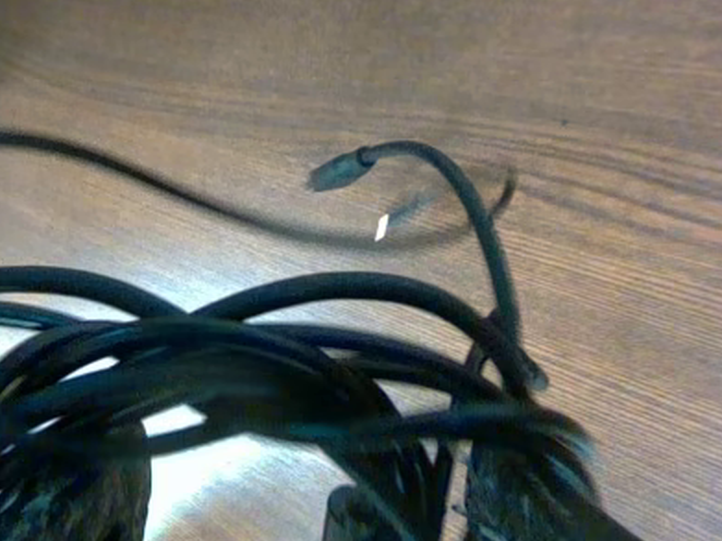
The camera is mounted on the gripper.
fingertips → the small plug at <346, 168> = 26.0 centimeters.
